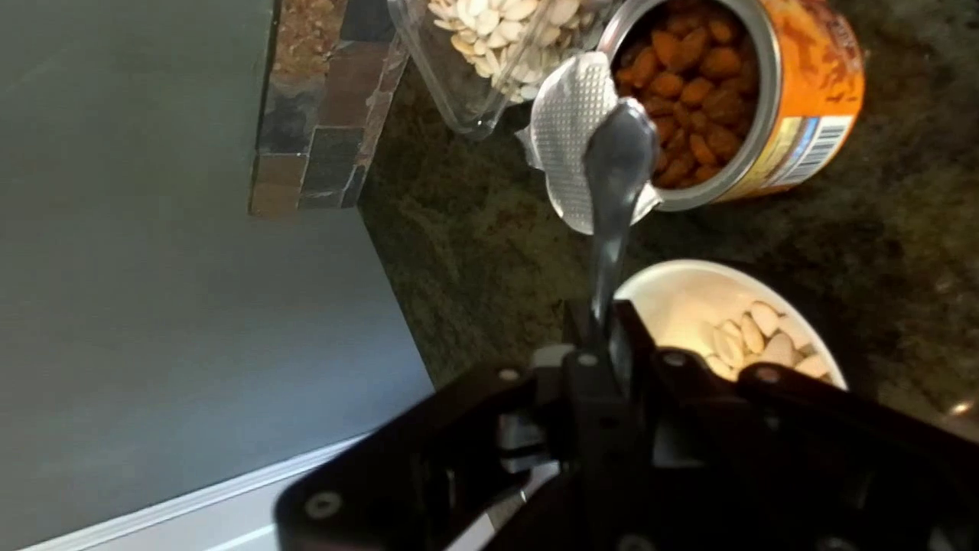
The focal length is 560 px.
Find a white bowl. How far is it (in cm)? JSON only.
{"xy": [677, 301], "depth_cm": 24.7}
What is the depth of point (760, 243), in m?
0.26
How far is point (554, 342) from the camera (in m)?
0.39
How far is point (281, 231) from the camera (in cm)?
63.9
